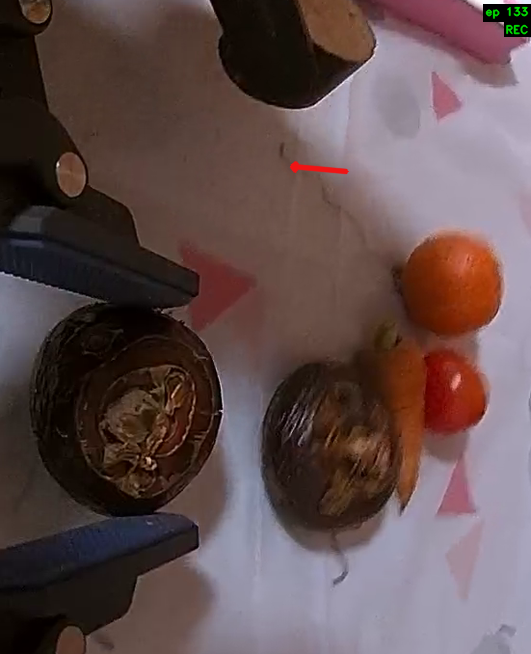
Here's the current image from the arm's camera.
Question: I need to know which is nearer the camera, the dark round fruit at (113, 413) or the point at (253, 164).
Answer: The dark round fruit at (113, 413).

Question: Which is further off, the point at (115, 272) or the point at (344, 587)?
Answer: The point at (344, 587).

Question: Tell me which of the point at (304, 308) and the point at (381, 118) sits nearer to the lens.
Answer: The point at (304, 308).

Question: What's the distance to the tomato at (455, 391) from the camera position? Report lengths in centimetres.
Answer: About 19.2 centimeters.

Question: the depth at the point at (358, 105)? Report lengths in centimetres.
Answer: About 22.3 centimeters.

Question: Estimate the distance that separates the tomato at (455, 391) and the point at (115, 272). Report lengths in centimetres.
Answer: About 13.5 centimeters.

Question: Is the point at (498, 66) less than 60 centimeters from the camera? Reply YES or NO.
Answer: YES.

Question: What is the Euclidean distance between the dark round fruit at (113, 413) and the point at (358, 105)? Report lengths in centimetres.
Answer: About 16.7 centimeters.

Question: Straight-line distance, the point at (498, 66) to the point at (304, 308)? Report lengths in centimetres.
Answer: About 22.1 centimeters.

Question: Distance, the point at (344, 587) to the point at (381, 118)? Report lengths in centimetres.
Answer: About 17.9 centimeters.

